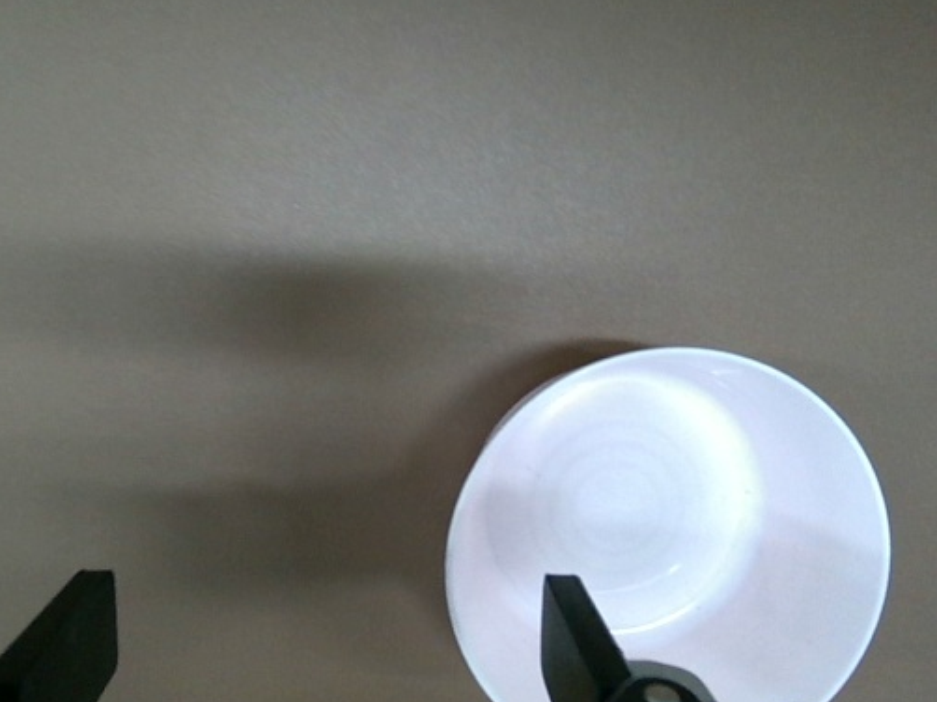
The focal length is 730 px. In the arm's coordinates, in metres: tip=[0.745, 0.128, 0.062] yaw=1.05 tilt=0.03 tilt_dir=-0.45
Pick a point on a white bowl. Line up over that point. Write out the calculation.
White bowl: at (684, 478)
Going straight down, the gripper lands at: (344, 483)
Error right in the picture ≈ 0.109 m
Error up in the picture ≈ -0.001 m
Picture right, in the arm's axes = (cos(yaw), sin(yaw)) = (cos(1.05), sin(1.05)) = (0.498, 0.867)
Picture up, in the arm's axes = (-sin(yaw), cos(yaw)) = (-0.867, 0.498)
Move = error right · picture right + error up · picture up = 0.109 · (0.498, 0.867) + (-0.001) · (-0.867, 0.498) = (0.055, 0.094) m
Target = tip + move = (0.745, 0.128) + (0.055, 0.094) = (0.800, 0.222) m
Length of the move = √(0.055² + 0.094²) = 0.109 m
Lined up before moving (within 0.02 m)? 0.109 ≥ 0.02, so no
